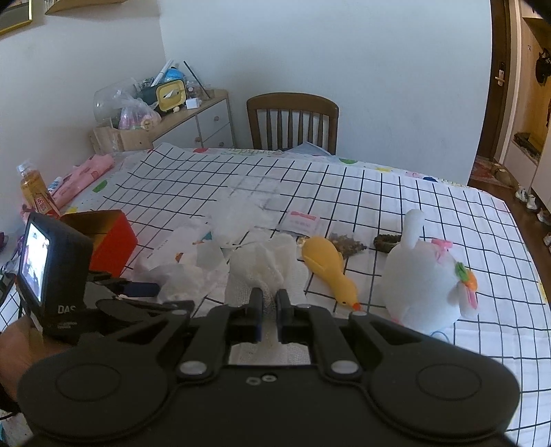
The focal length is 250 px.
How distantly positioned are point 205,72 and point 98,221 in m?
1.083

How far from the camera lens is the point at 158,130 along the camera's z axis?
81.4 centimetres

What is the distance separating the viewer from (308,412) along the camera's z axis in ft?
0.140

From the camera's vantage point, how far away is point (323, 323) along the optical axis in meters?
0.084

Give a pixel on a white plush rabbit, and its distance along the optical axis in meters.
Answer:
(427, 282), 0.202 meters

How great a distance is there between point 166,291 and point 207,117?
3.186 ft

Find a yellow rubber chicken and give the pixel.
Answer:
(327, 265)

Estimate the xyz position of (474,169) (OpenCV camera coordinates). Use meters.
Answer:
(2.051, -0.654, 1.911)

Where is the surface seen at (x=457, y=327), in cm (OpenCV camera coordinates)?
(22.2, 11.0, 23.0)

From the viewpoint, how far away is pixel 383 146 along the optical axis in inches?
43.55

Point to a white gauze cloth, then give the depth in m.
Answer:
[265,265], 0.154 m

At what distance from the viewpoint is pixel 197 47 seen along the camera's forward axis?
101.6 centimetres

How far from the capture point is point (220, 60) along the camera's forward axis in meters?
1.045

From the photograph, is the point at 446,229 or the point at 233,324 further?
the point at 446,229

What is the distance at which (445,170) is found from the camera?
105.4 centimetres

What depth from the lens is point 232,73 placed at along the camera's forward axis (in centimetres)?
107.8

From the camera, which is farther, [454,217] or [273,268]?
[454,217]

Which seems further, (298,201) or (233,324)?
(298,201)

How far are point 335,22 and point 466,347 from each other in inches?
46.66

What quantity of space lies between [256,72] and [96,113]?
0.745 meters
